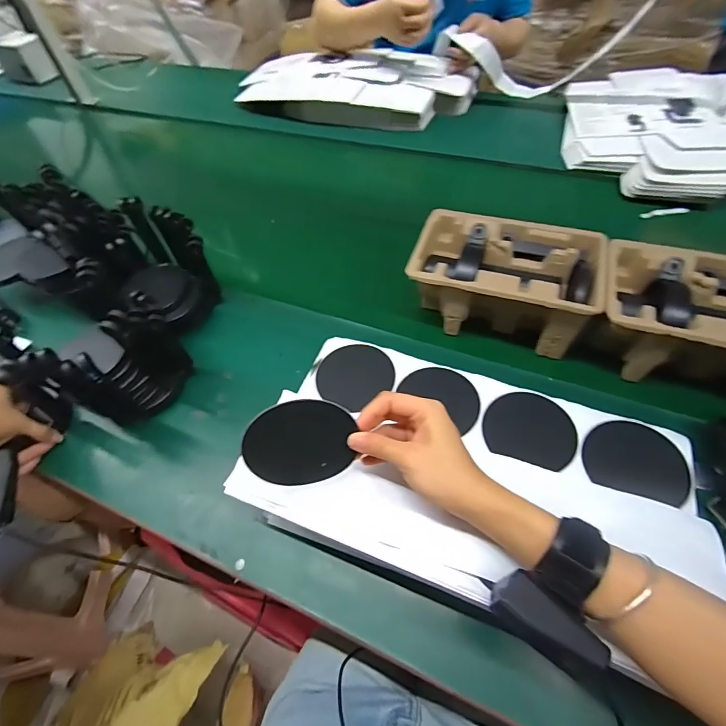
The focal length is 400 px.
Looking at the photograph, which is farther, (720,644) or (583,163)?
(583,163)

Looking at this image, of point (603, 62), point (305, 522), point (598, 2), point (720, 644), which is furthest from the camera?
point (603, 62)

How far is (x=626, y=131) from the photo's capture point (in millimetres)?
772

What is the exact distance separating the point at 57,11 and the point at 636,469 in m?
2.839

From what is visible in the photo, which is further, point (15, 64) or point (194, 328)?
point (15, 64)

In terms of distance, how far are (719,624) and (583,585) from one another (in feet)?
0.239

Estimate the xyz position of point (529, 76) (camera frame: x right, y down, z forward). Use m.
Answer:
(0.698, -1.196, 1.660)

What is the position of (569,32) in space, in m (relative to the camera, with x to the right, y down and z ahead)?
(0.778, -1.248, 1.499)

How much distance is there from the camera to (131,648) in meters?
0.922

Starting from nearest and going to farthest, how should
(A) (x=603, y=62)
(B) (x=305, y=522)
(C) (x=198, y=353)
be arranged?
(B) (x=305, y=522), (C) (x=198, y=353), (A) (x=603, y=62)

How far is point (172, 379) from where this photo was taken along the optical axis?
1.716 ft

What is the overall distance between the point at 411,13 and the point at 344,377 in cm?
85.3

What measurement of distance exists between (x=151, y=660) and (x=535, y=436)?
1.050 meters

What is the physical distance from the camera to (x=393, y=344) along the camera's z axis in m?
0.563

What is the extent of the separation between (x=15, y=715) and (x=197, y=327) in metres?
1.102

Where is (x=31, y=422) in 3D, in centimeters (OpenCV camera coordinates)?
(-38.6, 6.9, 46.2)

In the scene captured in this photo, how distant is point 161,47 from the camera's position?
58.23 inches

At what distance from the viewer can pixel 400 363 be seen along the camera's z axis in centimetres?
48.2

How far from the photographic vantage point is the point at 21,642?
806mm

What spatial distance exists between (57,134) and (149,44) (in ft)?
1.544

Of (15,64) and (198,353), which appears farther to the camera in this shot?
(15,64)

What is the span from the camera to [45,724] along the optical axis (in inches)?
34.98

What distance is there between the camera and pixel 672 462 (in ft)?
1.276
